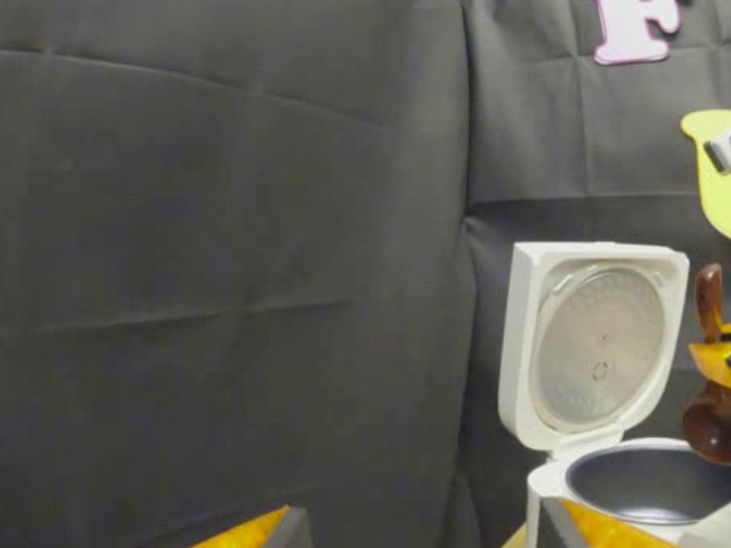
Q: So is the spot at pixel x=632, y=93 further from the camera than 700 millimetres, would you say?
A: Yep
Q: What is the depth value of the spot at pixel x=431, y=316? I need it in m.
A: 1.107 metres
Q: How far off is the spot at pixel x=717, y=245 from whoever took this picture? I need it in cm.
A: 84.7 centimetres
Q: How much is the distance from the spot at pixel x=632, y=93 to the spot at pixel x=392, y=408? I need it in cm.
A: 97.6 centimetres
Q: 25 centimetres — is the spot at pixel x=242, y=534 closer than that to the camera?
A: Yep
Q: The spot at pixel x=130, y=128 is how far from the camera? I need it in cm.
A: 64.7 centimetres
